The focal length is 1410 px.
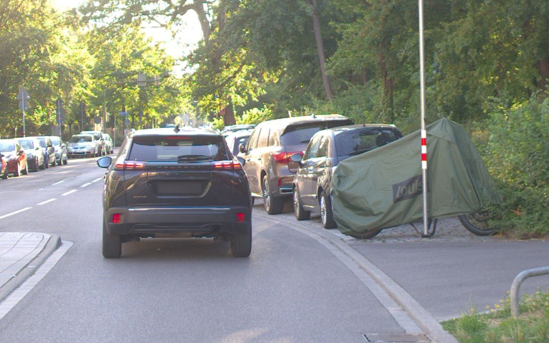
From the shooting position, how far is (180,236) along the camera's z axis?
15.9m

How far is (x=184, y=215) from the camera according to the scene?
15747mm

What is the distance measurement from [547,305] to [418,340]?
1347 mm

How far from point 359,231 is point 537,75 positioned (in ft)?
28.2

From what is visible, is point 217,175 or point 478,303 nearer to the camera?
point 478,303

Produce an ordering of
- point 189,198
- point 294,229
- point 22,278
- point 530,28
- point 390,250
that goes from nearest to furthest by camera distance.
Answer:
point 22,278 → point 189,198 → point 390,250 → point 294,229 → point 530,28

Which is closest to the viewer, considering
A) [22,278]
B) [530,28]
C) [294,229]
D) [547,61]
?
[22,278]

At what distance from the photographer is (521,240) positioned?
1774cm

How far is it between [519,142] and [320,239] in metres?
3.05

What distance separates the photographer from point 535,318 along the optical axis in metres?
11.1

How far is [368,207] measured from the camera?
1872cm

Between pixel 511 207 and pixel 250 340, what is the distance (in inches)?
333

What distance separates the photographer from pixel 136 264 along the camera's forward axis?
53.2ft

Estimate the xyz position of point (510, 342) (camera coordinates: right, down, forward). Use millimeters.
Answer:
(1691, 1214, 10155)

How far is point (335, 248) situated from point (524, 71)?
974cm

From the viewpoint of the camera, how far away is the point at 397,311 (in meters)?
12.3

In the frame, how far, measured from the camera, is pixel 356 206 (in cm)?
1889

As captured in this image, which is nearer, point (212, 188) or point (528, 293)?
point (528, 293)

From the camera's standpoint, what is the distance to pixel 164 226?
15716 millimetres

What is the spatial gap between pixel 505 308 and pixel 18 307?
4223 millimetres

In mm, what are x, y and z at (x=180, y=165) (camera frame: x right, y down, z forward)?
(-1052, -63, 15882)

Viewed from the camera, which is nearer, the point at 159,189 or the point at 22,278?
the point at 22,278

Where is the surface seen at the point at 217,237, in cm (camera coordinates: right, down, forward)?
(-64, 73, 1590)
